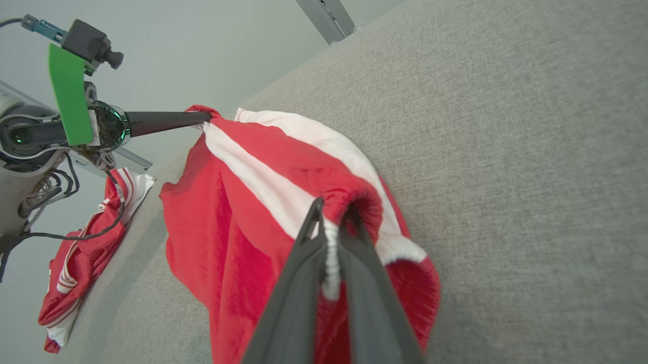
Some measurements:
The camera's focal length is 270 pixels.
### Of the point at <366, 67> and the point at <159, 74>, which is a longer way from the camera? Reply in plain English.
The more distant is the point at <159, 74>.

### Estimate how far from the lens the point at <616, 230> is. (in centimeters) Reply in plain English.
8.9 centimeters, roughly.

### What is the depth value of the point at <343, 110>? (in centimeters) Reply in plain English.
The point at <343, 110> sits about 21.8 centimeters away.

